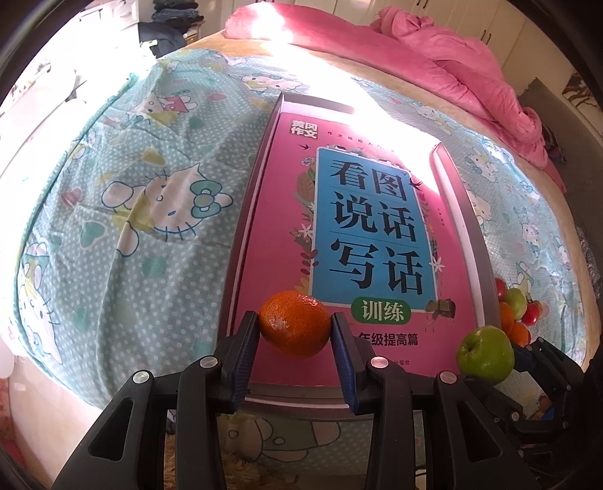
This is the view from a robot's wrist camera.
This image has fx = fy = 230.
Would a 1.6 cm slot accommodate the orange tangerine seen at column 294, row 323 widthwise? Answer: No.
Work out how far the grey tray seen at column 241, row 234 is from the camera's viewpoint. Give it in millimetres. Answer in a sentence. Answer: The range from the camera to the grey tray seen at column 241, row 234 is 149 mm.
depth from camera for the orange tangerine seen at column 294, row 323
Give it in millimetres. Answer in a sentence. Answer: Looking through the camera, the orange tangerine seen at column 294, row 323 is about 105 mm away.
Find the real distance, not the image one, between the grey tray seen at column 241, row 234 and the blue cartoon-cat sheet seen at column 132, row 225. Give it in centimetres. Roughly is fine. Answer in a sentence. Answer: Measured point to point, the grey tray seen at column 241, row 234 and the blue cartoon-cat sheet seen at column 132, row 225 are 9 cm apart.
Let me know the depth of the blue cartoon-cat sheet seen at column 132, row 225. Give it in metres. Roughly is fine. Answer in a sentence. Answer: Seen from the camera, the blue cartoon-cat sheet seen at column 132, row 225 lies at a depth of 0.15 m.
